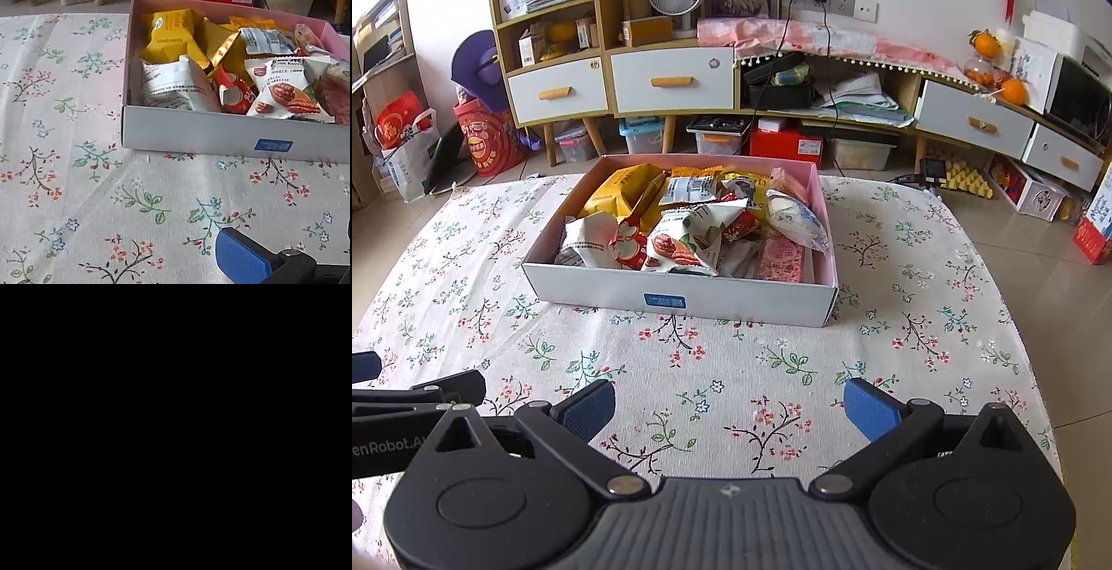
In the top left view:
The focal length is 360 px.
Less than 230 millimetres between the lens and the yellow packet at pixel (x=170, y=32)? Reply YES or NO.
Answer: NO.
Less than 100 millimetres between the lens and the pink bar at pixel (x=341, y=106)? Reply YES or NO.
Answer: NO.
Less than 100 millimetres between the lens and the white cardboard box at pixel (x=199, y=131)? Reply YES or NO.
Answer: NO.
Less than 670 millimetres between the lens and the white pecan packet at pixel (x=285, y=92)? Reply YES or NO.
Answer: YES.
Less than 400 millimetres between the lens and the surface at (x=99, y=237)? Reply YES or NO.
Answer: YES.
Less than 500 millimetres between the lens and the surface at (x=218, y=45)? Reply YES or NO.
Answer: YES.
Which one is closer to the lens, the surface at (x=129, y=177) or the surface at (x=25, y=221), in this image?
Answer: The surface at (x=25, y=221) is closer to the camera.
